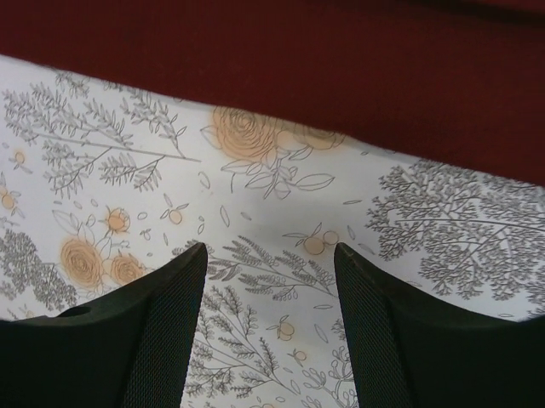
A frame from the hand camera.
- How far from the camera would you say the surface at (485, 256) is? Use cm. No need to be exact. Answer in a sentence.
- In camera coordinates, the surface at (485, 256) has a depth of 16 cm.
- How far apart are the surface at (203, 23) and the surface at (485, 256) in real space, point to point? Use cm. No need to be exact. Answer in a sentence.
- The distance of the surface at (203, 23) from the surface at (485, 256) is about 18 cm.
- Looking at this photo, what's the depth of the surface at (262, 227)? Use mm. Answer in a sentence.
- The distance between the lens and the surface at (262, 227) is 195 mm.
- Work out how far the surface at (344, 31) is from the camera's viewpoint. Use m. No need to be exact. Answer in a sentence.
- Looking through the camera, the surface at (344, 31) is about 0.15 m away.
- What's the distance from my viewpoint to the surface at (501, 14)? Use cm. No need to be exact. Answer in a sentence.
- The camera is separated from the surface at (501, 14) by 13 cm.
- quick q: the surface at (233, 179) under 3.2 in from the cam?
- No.
